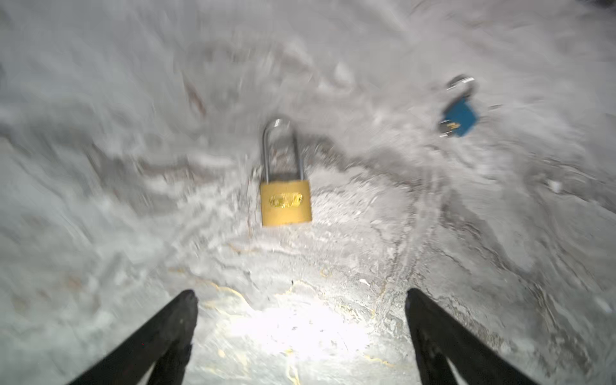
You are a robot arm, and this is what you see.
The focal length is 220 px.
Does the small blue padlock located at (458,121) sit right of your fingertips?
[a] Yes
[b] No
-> a
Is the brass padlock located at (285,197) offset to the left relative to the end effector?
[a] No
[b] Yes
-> b
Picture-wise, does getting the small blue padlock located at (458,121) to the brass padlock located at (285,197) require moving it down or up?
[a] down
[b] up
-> a
